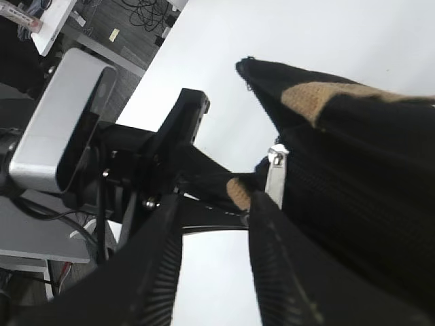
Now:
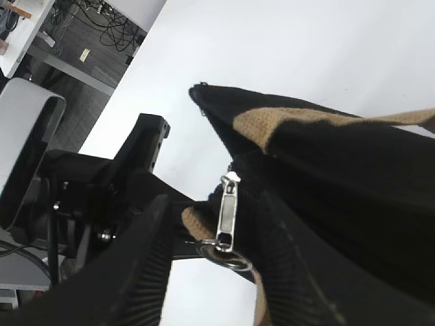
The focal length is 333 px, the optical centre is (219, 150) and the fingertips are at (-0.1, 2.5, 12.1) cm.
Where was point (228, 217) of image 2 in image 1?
[276, 187]
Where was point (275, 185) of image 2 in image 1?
[324, 157]
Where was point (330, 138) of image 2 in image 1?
[382, 114]
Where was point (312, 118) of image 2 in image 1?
[364, 93]
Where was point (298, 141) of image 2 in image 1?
[349, 115]
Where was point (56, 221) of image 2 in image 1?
[105, 187]
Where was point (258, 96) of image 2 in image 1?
[303, 73]
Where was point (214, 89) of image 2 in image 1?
[260, 64]
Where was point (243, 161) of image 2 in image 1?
[291, 134]
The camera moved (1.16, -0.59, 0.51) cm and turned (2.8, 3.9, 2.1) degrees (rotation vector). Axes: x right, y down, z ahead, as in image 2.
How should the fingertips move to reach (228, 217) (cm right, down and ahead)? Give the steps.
Match in image 1: (276, 187)
Lens distortion: small
Corrected for the turn = (276, 187) rotated by (-2.8, -3.9, -2.1) degrees = (255, 201)
Parallax in x = 255 - 228 = 27 px
Pixels from centre = 255 - 219 = 36 px
Depth = (focal length * move right - pixels from centre * move ahead) / parallax = (333 * 1.16 - 36 * 0.51) / 27 = (386.28 - 18.36) / 27 = 367.92 / 27 = 13.6 cm
Right of the camera = (x - centre x) * depth / focal length = (228 - 219) * 13.6 / 333 = 0.4 cm
Down from the camera = (y - centre y) * depth / focal length = (217 - 150) * 13.6 / 333 = 2.7 cm
Offset = (right, down, depth) - fingertips = (0.4, 2.7, 13.6) - (-0.1, 2.5, 12.1) = (0.5, 0.2, 1.5) cm
Between the fingers? maybe
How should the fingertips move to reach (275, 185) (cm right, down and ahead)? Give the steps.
Match in image 1: (324, 157)
Lens distortion: small
Corrected for the turn = (324, 157) rotated by (-2.8, -3.9, -2.1) degrees = (300, 170)
Parallax in x = 300 - 275 = 25 px
Pixels from centre = 300 - 219 = 81 px
Depth = (focal length * move right - pixels from centre * move ahead) / parallax = (333 * 1.16 - 81 * 0.51) / 25 = (386.28 - 41.31) / 25 = 344.97 / 25 = 13.8 cm
Right of the camera = (x - centre x) * depth / focal length = (275 - 219) * 13.8 / 333 = 2.3 cm
Down from the camera = (y - centre y) * depth / focal length = (185 - 150) * 13.8 / 333 = 1.5 cm
Offset = (right, down, depth) - fingertips = (2.3, 1.5, 13.8) - (-0.1, 2.5, 12.1) = (2.4, -1.0, 1.7) cm
Between the fingers? no
